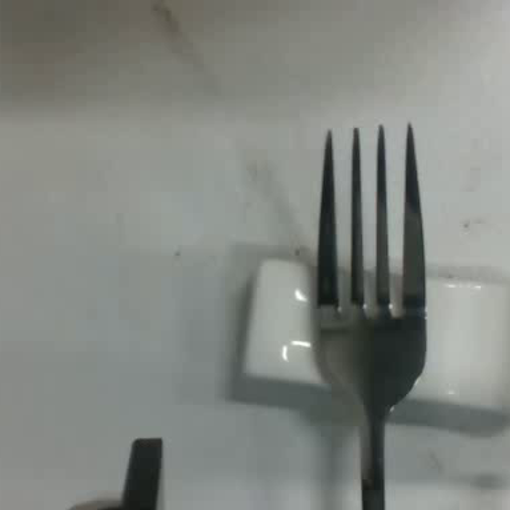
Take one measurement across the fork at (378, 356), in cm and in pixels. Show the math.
True span ≈ 2.6 cm
Opposite edges: (321, 356), (425, 356)
Apparent span = 425 − 321 = 104 px
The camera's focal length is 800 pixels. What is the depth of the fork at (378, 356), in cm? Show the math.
Depth = focal length × true span ÷ apparent span = 800 × 2.6 ÷ 104 = 20.0 cm
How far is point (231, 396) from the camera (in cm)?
22.7
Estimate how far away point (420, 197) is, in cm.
22.2
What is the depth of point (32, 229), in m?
0.24
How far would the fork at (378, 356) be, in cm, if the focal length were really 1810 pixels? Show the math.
Depth = focal length × true span ÷ apparent span = 1810 × 2.6 ÷ 104 = 45.2 cm
